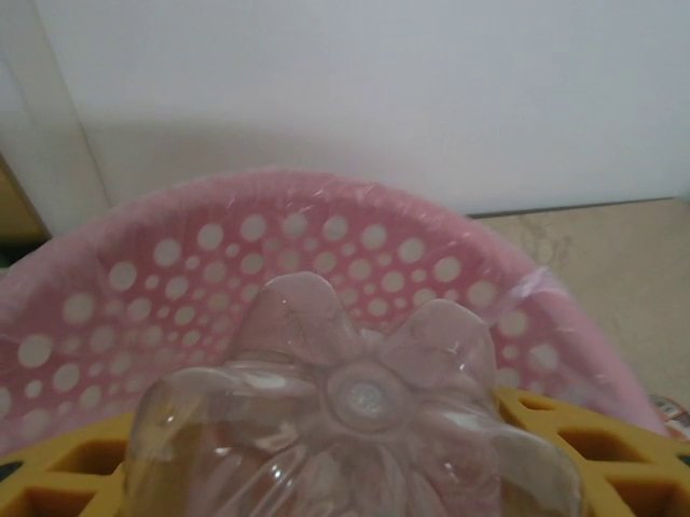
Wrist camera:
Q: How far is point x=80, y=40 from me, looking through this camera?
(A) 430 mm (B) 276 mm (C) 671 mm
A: (B) 276 mm
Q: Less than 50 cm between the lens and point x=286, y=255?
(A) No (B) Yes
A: (B) Yes
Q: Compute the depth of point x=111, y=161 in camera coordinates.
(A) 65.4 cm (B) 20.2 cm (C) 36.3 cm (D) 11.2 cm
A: (C) 36.3 cm
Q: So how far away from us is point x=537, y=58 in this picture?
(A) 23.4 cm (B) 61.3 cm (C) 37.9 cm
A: (C) 37.9 cm
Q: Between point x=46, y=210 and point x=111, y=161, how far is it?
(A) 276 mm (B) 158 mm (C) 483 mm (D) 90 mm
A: (D) 90 mm
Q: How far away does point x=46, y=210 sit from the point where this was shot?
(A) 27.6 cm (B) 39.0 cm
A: (B) 39.0 cm
